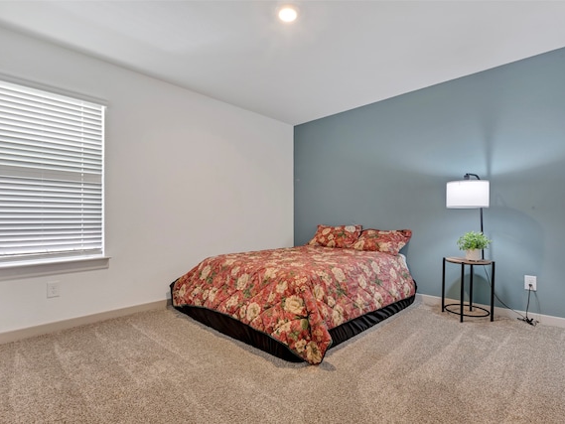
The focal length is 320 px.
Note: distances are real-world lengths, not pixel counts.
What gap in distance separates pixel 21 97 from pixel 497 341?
4.09 metres

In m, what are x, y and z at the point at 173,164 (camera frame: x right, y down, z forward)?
(-1.16, -0.51, 3.41)

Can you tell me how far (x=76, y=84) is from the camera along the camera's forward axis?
9.08ft

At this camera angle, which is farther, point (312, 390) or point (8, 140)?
point (8, 140)

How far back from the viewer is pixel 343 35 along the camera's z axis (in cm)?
244

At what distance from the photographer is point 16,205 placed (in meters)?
2.51

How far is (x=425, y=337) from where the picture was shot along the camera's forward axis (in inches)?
94.4

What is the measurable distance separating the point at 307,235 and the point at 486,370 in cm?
295

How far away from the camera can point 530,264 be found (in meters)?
2.73

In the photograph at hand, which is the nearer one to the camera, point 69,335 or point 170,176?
point 69,335

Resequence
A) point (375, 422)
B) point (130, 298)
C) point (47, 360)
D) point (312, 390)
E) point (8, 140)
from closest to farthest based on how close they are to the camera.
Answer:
1. point (375, 422)
2. point (312, 390)
3. point (47, 360)
4. point (8, 140)
5. point (130, 298)

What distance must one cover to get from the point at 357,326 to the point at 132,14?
2.81 metres

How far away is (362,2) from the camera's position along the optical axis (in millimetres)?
2065

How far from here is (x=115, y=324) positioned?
2.77m

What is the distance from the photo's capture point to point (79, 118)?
282 cm

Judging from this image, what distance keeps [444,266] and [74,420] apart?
9.72 feet

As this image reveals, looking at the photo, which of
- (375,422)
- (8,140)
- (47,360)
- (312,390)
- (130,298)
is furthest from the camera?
(130,298)

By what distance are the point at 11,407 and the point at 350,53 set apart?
10.5 feet

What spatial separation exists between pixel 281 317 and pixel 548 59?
3.11 m

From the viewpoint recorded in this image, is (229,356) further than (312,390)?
Yes

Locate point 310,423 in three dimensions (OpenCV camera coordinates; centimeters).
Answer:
(13, 95, 142)

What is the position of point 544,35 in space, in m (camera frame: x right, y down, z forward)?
(2.05, -1.38, 2.41)

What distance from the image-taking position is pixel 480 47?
258 centimetres
